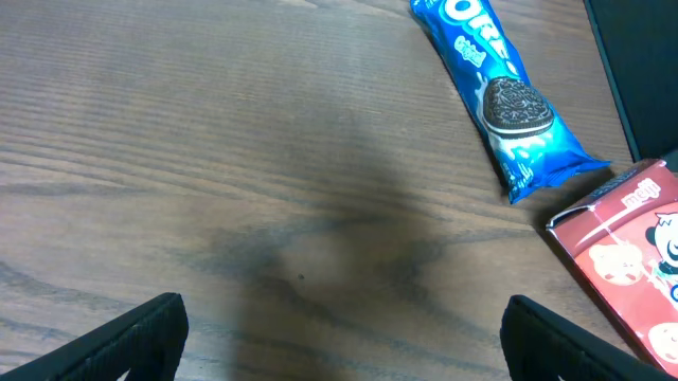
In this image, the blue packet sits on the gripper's right.
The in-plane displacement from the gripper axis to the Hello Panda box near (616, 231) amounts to 14.2 cm right and 2.4 cm down.
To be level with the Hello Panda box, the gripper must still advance 7.8 cm.
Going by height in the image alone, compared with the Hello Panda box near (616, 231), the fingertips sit lower.
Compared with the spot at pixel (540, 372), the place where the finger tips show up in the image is higher.
